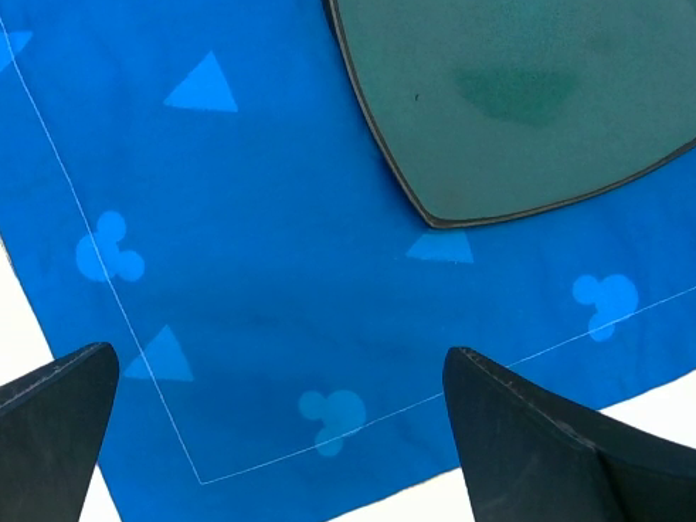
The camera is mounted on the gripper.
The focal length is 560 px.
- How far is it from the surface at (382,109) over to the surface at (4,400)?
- ~21.6 cm
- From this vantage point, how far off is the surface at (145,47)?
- ~26.5 cm
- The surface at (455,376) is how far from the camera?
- ~14.1 cm
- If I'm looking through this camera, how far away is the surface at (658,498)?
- ~6.3 cm
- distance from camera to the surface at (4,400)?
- ~9.4 cm
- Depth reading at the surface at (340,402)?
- ~28.3 cm
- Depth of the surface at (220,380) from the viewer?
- ~27.4 cm
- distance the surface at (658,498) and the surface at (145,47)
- ~27.4 cm
